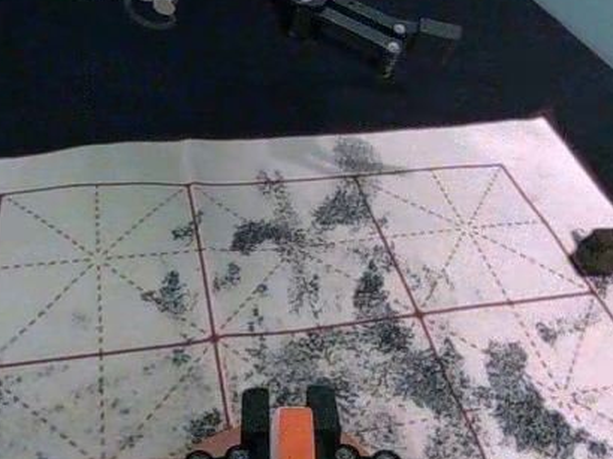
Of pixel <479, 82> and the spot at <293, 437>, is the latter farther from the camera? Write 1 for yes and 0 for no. 0
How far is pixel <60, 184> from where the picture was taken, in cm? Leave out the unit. 30.7
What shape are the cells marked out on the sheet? Square
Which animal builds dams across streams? The beaver
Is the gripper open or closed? It's partly open, with its two black fingers a little apart and an orange piece showing between them.
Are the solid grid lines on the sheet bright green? No, the solid grid lines are a dark red.
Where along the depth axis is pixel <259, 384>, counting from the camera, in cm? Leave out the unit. 24.9
